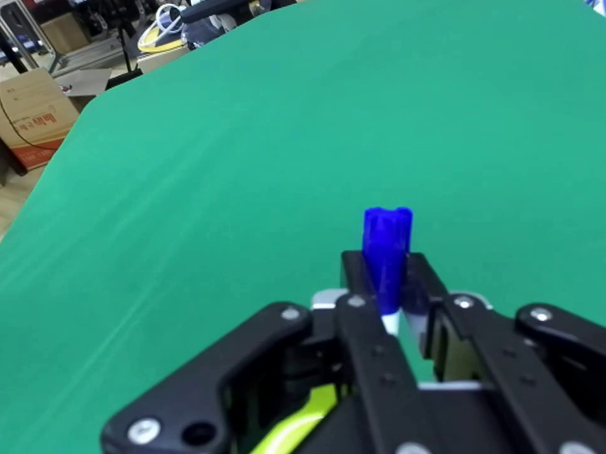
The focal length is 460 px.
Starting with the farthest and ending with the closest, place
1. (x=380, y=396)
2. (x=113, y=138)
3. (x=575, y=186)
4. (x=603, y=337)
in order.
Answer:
(x=113, y=138) > (x=575, y=186) > (x=603, y=337) > (x=380, y=396)

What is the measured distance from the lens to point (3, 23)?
3806mm

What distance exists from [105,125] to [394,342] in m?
0.656

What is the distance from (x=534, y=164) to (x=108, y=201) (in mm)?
424

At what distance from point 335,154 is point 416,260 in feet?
1.007

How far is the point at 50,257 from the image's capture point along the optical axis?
463 millimetres

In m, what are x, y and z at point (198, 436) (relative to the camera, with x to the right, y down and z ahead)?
(-0.019, 0.039, 0.085)

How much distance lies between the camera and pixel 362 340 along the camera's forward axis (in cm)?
10.2

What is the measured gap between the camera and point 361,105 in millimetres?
507

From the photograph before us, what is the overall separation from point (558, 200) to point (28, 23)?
15.424 feet

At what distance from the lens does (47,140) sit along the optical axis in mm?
2375

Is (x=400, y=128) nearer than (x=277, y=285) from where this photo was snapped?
No

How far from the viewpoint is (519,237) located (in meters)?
0.325

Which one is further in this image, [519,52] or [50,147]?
[50,147]

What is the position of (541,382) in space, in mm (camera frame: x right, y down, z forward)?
(46, 30, 89)

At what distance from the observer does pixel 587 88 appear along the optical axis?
0.424 metres

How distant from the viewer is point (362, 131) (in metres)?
0.470

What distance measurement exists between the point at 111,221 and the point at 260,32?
16.69 inches

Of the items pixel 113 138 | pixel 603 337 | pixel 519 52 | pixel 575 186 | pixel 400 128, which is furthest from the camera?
pixel 113 138

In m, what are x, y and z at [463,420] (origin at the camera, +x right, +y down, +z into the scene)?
(0.030, 0.036, 0.087)

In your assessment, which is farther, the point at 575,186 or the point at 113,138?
the point at 113,138

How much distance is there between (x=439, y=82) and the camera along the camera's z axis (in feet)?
1.634

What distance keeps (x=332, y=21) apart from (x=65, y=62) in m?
3.818
